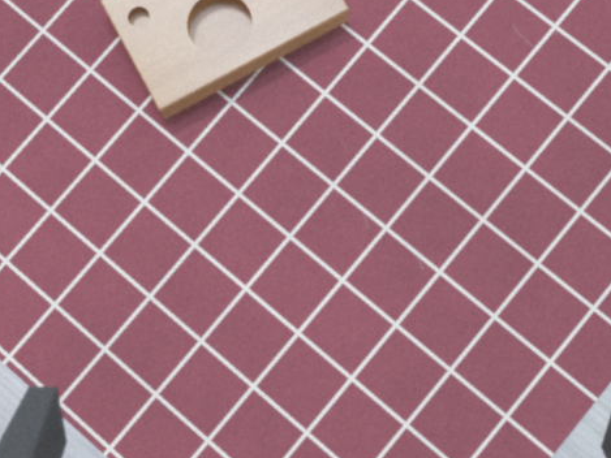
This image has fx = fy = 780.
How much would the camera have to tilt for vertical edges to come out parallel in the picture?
82°

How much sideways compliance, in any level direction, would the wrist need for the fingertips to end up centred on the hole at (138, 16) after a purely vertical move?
5 inches

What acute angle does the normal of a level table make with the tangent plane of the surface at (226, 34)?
90°

